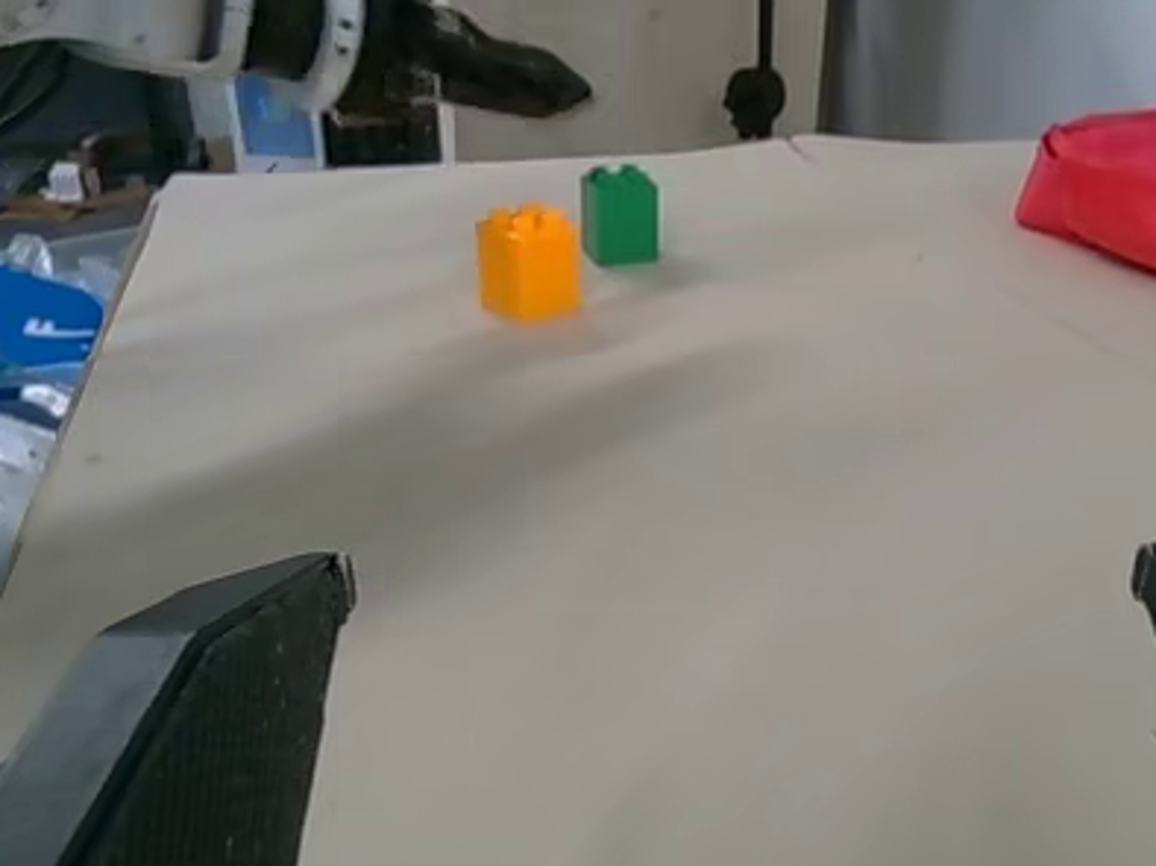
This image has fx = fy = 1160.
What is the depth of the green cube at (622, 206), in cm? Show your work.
Actual size ≈ 4.5 cm
Edge pixels: (622, 168), (622, 265)
Size in the image = 265 - 168 = 97 px
Distance = focal length · actual size / size in the image = 1160 · 4.5 / 97 = 53.8 cm
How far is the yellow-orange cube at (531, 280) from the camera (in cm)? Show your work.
Actual size ≈ 4.6 cm
Edge pixels: (531, 206), (531, 321)
Size in the image = 321 - 206 = 115 px
Distance = focal length · actual size / size in the image = 1160 · 4.6 / 115 = 46.4 cm
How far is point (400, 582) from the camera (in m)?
0.312
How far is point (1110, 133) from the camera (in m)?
0.642
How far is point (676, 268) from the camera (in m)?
0.557
